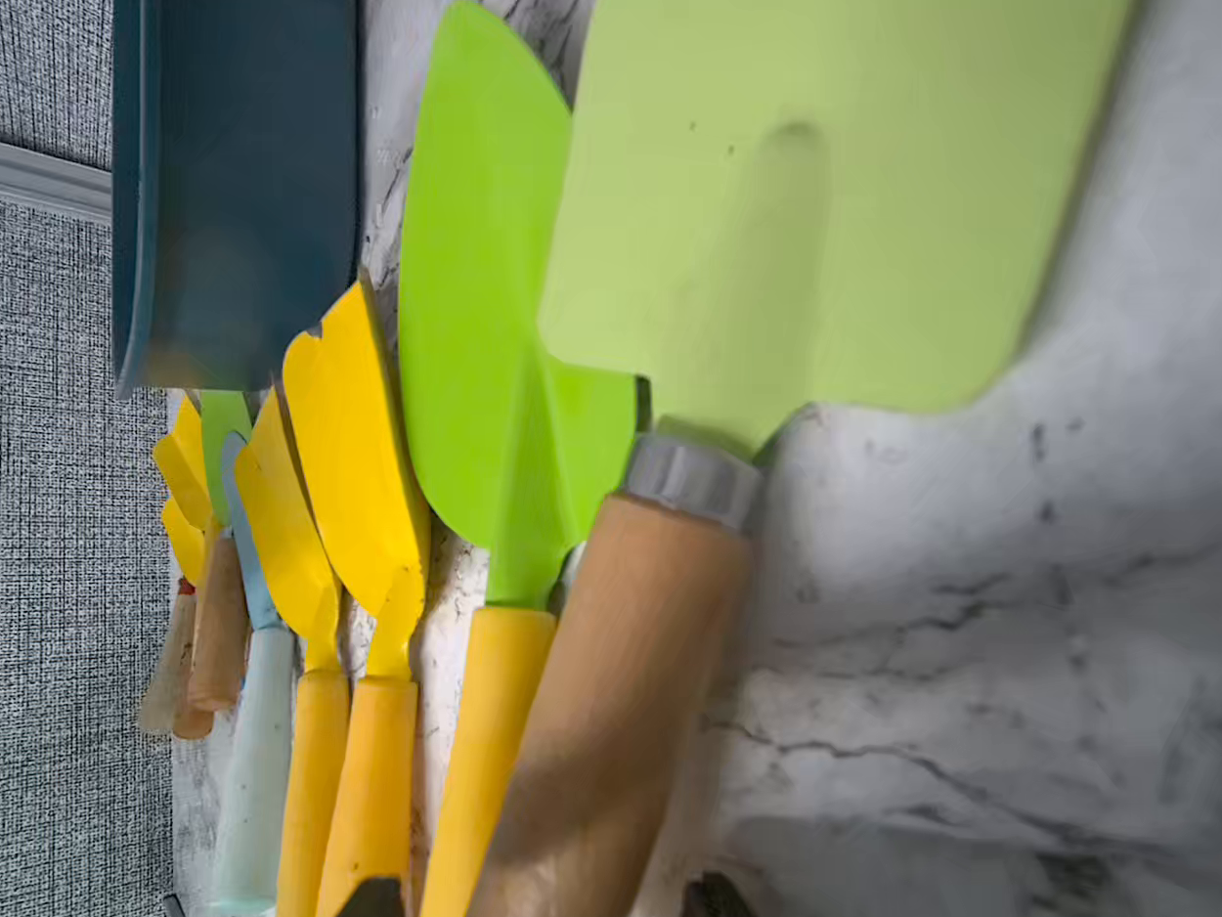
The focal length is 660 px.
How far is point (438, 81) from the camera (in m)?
0.136
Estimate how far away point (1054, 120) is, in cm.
6.3
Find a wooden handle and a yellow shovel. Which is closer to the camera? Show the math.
Wooden handle: pixel (665, 570), depth: about 8.7 cm
Yellow shovel: pixel (345, 414), depth: about 19.2 cm
Depths: 8.7 < 19.2
Answer: wooden handle
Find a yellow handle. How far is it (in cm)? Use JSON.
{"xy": [320, 741], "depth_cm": 22.6}
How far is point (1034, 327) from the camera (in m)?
0.067
